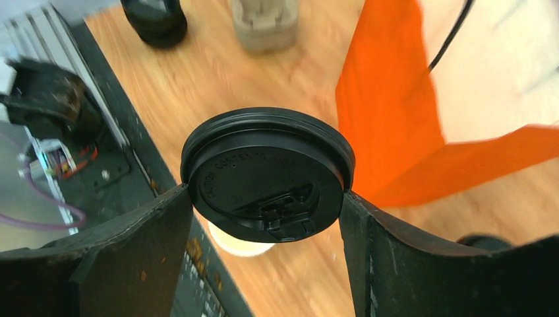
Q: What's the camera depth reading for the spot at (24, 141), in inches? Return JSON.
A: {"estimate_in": 18.2}
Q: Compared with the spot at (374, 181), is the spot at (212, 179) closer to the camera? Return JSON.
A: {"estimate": true}
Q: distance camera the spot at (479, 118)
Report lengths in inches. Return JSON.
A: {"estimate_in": 7.3}
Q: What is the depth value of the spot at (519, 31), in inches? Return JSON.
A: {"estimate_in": 9.7}
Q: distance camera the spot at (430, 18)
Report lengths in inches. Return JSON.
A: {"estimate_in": 8.4}
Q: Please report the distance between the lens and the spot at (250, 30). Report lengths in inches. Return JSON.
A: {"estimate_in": 17.3}
